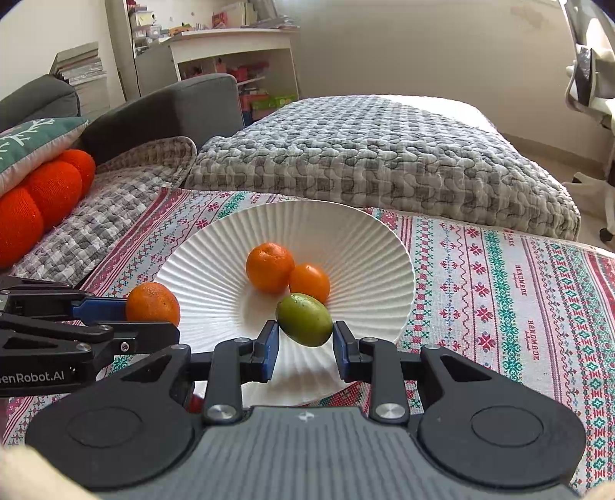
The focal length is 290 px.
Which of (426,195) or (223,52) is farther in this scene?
(223,52)

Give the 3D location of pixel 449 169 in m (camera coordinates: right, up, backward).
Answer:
(0.176, 0.111, -0.304)

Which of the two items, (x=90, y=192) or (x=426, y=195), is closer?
(x=426, y=195)

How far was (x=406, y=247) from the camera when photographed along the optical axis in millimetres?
272

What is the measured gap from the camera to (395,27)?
3.925ft

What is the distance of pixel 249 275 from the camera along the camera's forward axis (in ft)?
0.79

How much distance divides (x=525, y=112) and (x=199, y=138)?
72.19 inches

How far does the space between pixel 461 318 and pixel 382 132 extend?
11.35 inches

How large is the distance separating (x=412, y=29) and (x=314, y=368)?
1844 millimetres

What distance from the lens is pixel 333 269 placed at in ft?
0.81

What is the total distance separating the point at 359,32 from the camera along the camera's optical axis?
129.2cm

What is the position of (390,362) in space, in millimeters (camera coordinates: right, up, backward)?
(26, -31, -82)

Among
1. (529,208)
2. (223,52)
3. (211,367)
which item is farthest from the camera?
(223,52)

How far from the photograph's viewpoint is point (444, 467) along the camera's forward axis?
3.7 centimetres

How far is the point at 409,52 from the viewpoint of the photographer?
1.27m

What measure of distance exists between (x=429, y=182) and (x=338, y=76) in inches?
64.27

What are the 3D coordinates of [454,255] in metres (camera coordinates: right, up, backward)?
(0.149, 0.006, -0.257)

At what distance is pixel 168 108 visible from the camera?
42.3cm

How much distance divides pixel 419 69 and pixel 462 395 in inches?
72.76

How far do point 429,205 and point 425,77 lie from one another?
5.125 ft

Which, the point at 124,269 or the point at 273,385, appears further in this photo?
the point at 124,269

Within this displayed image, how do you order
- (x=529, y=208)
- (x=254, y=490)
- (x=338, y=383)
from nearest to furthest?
(x=254, y=490) → (x=338, y=383) → (x=529, y=208)

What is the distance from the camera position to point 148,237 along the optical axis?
32.8cm
